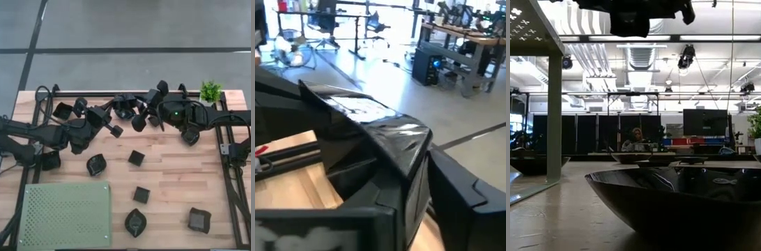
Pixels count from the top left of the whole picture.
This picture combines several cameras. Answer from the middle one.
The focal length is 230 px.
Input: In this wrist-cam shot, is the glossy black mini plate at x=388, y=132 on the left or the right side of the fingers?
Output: left
